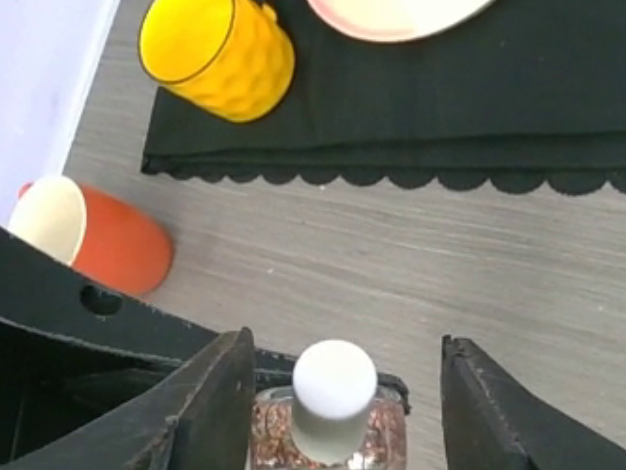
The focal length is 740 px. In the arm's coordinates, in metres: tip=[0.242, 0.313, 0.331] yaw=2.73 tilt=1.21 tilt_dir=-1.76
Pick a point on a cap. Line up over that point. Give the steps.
Cap: pixel (335, 380)
Going straight down, the gripper lands at: (342, 356)
Offset right in the image ≈ 0.007 m
Offset up in the image ≈ -0.007 m
Image right, in the arm's axes = (cos(yaw), sin(yaw)) = (cos(2.73), sin(2.73)) = (-0.916, 0.400)
Image up, in the arm's axes = (-sin(yaw), cos(yaw)) = (-0.400, -0.916)
Move = offset right * image right + offset up * image up = 0.007 * (-0.916, 0.400) + (-0.007) * (-0.400, -0.916) = (-0.004, 0.009) m
New position = tip + move = (0.242, 0.313) + (-0.004, 0.009) = (0.238, 0.322) m
Length of the move = sqrt((-0.004)^2 + 0.009^2) = 0.010 m
Lined up before the move (within 0.02 m)? 0.010 < 0.02, so yes
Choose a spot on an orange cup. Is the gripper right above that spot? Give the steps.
Orange cup: pixel (76, 222)
Going straight down, the gripper lands at: (342, 356)
Offset right in the image ≈ -0.356 m
Offset up in the image ≈ 0.154 m
Image right, in the arm's axes = (cos(yaw), sin(yaw)) = (cos(2.73), sin(2.73)) = (-0.916, 0.400)
Image up, in the arm's axes = (-sin(yaw), cos(yaw)) = (-0.400, -0.916)
Move = offset right * image right + offset up * image up = -0.356 * (-0.916, 0.400) + 0.154 * (-0.400, -0.916) = (0.264, -0.283) m
New position = tip + move = (0.242, 0.313) + (0.264, -0.283) = (0.506, 0.030) m
Length of the move = sqrt(0.264^2 + (-0.283)^2) = 0.387 m
Lined up (within 0.02 m)? 0.387 >= 0.02, so no
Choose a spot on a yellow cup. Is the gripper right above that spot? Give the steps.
Yellow cup: pixel (217, 51)
Going straight down, the gripper lands at: (342, 356)
Offset right in the image ≈ -0.223 m
Offset up in the image ≈ 0.252 m
Image right, in the arm's axes = (cos(yaw), sin(yaw)) = (cos(2.73), sin(2.73)) = (-0.916, 0.400)
Image up, in the arm's axes = (-sin(yaw), cos(yaw)) = (-0.400, -0.916)
Move = offset right * image right + offset up * image up = -0.223 * (-0.916, 0.400) + 0.252 * (-0.400, -0.916) = (0.103, -0.320) m
New position = tip + move = (0.242, 0.313) + (0.103, -0.320) = (0.345, -0.007) m
Length of the move = sqrt(0.103^2 + (-0.320)^2) = 0.336 m
Lined up (within 0.02 m)? 0.336 >= 0.02, so no
